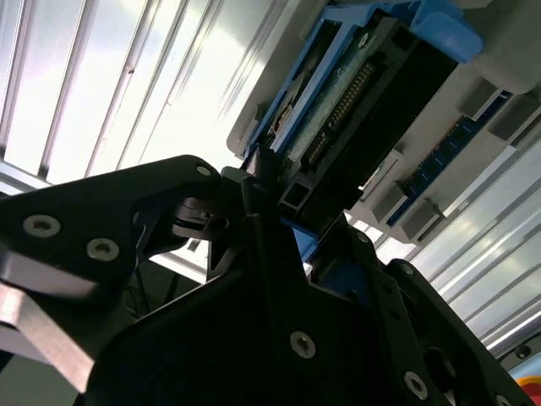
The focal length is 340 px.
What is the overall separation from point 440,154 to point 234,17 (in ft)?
0.642

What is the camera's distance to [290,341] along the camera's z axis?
0.067m

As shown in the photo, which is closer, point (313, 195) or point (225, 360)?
point (225, 360)

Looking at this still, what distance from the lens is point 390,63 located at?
0.096 metres

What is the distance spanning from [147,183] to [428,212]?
0.897 ft

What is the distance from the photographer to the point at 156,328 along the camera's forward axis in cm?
6.5

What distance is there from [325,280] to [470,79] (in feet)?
0.735

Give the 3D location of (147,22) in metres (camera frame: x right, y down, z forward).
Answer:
(-0.093, -0.135, 0.252)

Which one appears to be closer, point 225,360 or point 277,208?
point 225,360

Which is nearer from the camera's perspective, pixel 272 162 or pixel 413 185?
pixel 272 162

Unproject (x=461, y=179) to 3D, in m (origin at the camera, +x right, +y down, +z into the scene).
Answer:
(0.172, -0.019, 0.297)

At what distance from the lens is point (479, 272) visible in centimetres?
35.8

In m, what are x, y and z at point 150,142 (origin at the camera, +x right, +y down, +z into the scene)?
(-0.106, -0.052, 0.300)

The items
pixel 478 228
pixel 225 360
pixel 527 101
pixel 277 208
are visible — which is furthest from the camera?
pixel 478 228

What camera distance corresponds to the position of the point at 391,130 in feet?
0.338

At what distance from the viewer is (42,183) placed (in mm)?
322

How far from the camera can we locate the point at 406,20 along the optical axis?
96mm

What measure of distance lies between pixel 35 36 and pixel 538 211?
1.535 ft

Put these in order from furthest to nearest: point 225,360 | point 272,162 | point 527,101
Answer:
point 527,101 → point 272,162 → point 225,360

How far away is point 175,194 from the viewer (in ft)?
0.322

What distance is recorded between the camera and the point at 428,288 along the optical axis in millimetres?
116

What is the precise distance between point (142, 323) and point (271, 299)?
0.090 ft

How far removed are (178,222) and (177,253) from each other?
0.869 ft
